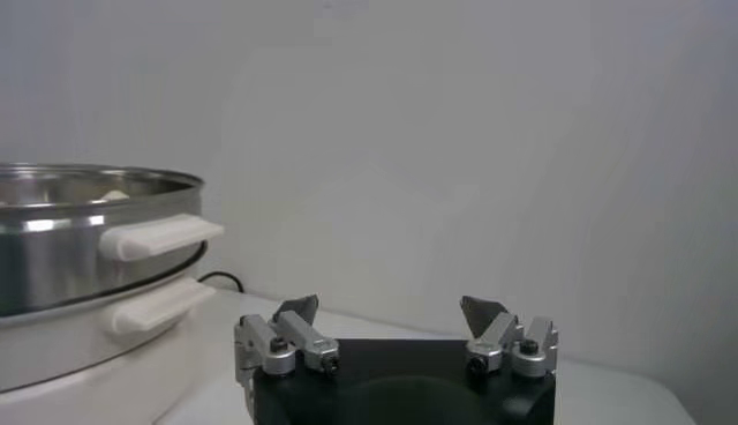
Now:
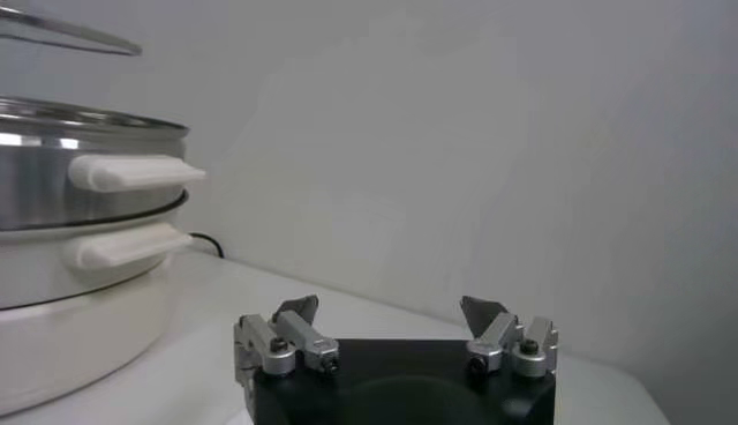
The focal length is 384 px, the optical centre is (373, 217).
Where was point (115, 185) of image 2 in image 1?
[143, 254]
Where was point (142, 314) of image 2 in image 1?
[174, 366]
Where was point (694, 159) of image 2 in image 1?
[700, 163]
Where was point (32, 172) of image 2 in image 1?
[67, 251]
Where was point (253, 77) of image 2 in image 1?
[257, 116]
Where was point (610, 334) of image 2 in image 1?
[632, 341]
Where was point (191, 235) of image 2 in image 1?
[212, 276]
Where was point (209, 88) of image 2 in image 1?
[216, 130]
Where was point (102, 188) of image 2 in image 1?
[130, 258]
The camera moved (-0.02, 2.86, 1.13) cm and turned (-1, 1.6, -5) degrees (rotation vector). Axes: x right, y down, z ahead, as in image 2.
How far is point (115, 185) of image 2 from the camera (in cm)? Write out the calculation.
In image 1: (143, 254)
Lens distortion: small
Without the rotation = (143, 254) rotated by (1, -1.6, 5) degrees = (126, 227)
Parallax in y = 227 - 185 = 42 px
Pixels from centre = 227 - 217 = 10 px
Depth = (focal length × move down - pixels from centre × move ahead) / parallax = (384 × 2.86 - 10 × 1.13) / 42 = (1098.24 - 11.3) / 42 = 1086.94 / 42 = 25.9 cm
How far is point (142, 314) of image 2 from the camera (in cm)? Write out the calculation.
In image 1: (174, 366)
Lens distortion: small
Without the rotation = (174, 366) rotated by (1, -1.6, 5) degrees = (149, 342)
Parallax in y = 342 - 314 = 28 px
Pixels from centre = 342 - 217 = 125 px
Depth = (focal length × move down - pixels from centre × move ahead) / parallax = (384 × 2.86 - 125 × 1.13) / 28 = (1098.24 - 141.25) / 28 = 956.99 / 28 = 34.2 cm
